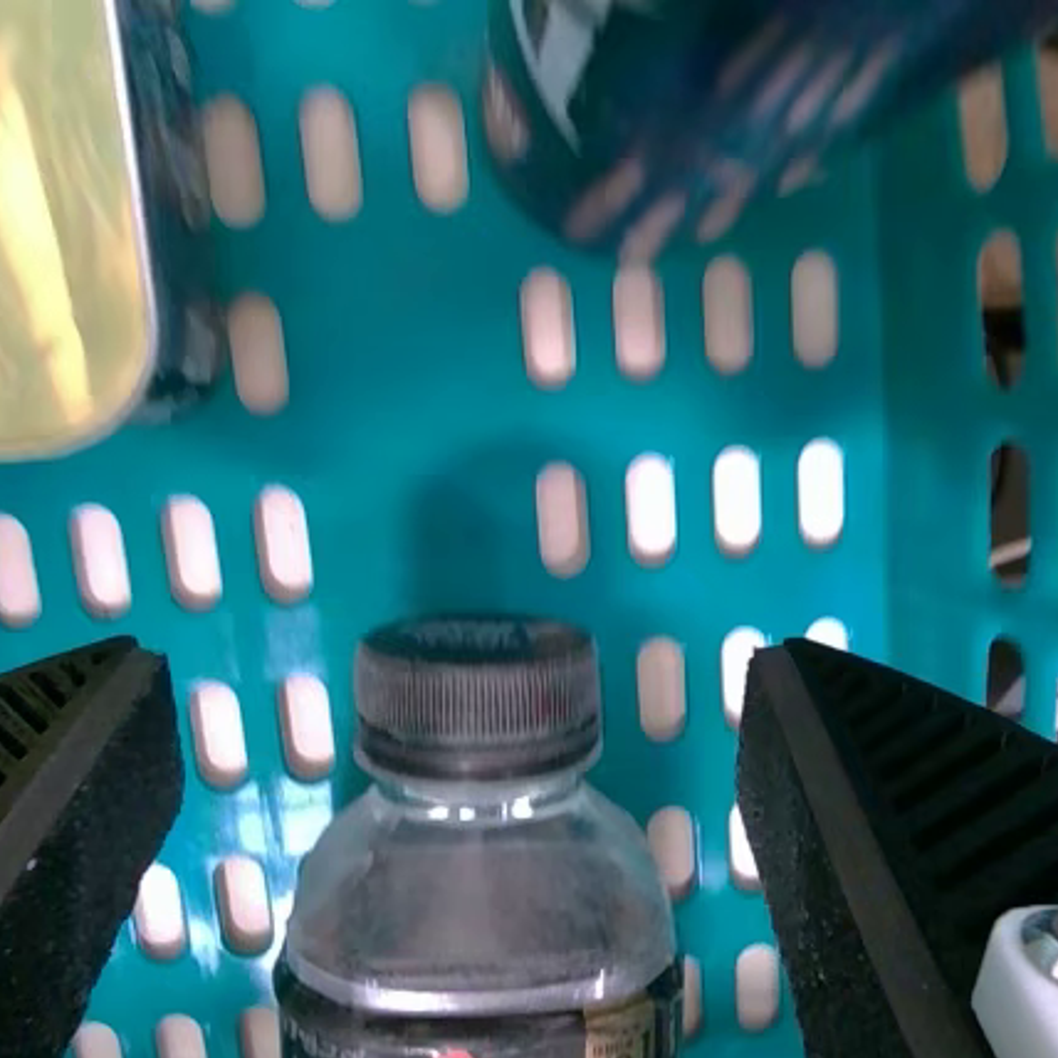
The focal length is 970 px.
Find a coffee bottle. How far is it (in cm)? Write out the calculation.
Location: (478, 930)
Edges: (295, 901), (668, 901)
Apparent span = 668 − 295 = 373 px
Real span ≈ 6.0 cm
Distance from the camera = focal length × real span ÷ apparent span = 970 × 6.0 ÷ 373 = 15.6 cm
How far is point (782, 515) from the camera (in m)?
0.199
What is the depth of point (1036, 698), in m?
0.162
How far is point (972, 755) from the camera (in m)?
0.096
